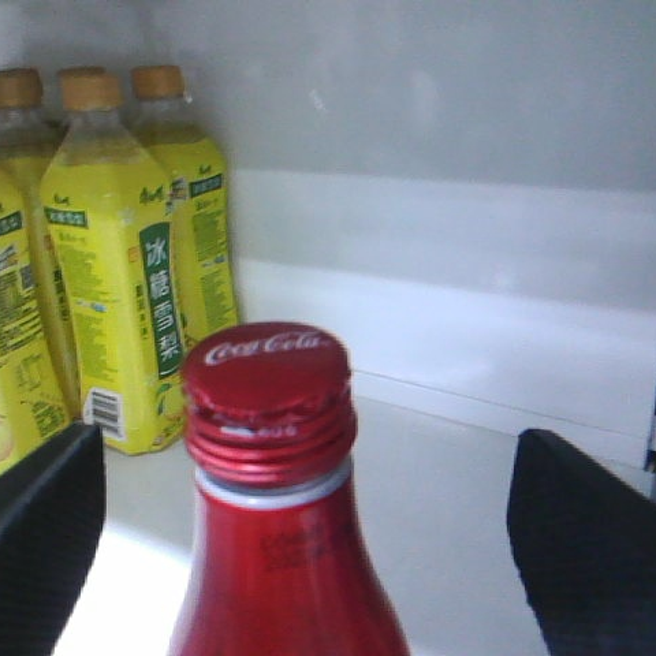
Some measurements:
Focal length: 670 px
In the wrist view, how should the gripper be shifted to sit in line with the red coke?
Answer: Left 4mm / down 8mm
